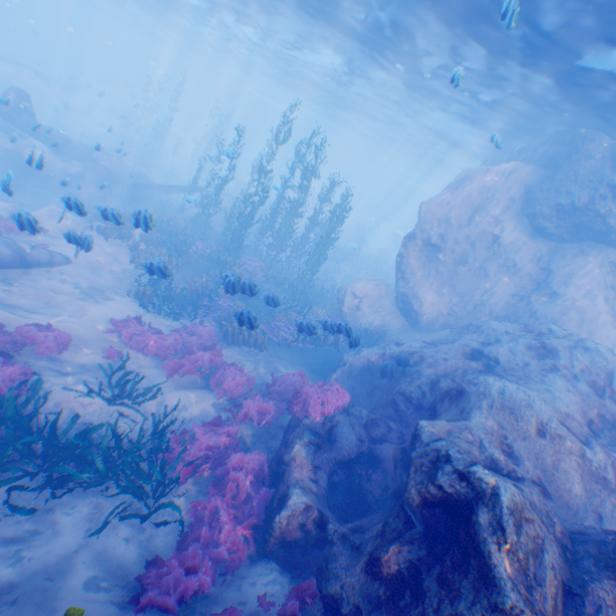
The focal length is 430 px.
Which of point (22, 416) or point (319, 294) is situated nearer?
point (22, 416)

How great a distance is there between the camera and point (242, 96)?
248 ft

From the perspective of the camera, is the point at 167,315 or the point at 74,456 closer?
the point at 74,456

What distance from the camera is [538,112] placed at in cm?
1728

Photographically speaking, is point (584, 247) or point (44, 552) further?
point (584, 247)

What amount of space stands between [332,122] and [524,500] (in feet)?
169

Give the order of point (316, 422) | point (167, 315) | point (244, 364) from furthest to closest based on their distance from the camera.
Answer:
point (167, 315), point (244, 364), point (316, 422)

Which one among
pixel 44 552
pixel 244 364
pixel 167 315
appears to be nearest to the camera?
pixel 44 552

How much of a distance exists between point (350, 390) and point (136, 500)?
667 cm

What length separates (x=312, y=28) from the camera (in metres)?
21.4

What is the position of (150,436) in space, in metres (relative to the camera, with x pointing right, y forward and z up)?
(-3.28, 9.28, -2.69)

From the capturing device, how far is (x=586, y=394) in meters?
10.3

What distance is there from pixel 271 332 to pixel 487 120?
53.9 ft

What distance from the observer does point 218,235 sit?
24.0m

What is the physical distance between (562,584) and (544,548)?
2.47 ft

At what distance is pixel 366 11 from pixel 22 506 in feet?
60.9

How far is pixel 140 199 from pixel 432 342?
19.4 meters

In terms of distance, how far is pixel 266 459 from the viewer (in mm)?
9509

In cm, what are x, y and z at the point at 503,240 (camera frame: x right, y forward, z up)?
(823, 1731, 284)

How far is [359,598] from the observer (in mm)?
5713

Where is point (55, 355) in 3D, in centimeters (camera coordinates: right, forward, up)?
(-595, 1058, -110)

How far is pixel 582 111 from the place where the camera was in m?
15.1

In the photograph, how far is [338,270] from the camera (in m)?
31.8
